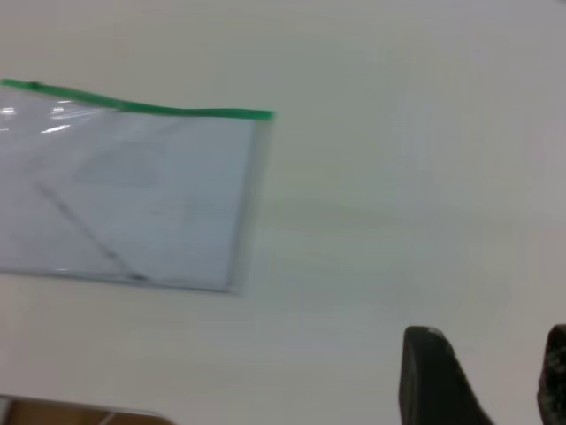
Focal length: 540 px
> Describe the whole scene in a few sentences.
A transparent plastic bag with a green closure strip lies flat on a pale, mostly bare surface and runs off the left side of the view. Two dark gripper fingertips reach in at the lower right. Something brown shows past the edge of the surface in the bottom left corner.
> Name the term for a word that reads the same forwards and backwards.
Palindrome
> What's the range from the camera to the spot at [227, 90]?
Roughly 65.6 cm.
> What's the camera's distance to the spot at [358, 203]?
Roughly 56.0 cm.
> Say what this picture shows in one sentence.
A clear plastic bag with a green strip along its top edge lies on a pale surface, with two dark gripper fingertips at the lower right.
